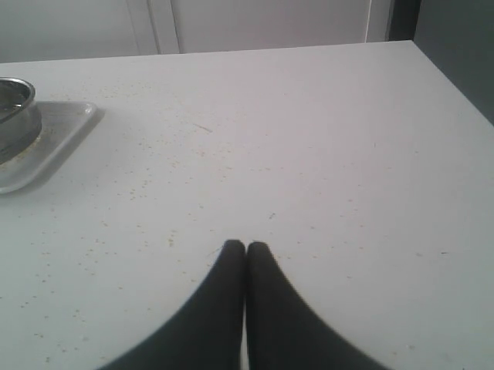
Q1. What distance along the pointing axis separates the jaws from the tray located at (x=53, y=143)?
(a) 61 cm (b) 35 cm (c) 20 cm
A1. (b) 35 cm

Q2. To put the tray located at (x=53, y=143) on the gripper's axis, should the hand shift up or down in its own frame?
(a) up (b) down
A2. (b) down

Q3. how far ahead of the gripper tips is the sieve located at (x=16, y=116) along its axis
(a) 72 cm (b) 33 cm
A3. (b) 33 cm

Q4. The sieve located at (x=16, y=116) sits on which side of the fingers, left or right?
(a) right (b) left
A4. (b) left

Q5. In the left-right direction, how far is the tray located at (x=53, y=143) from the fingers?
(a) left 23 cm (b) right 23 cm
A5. (a) left 23 cm

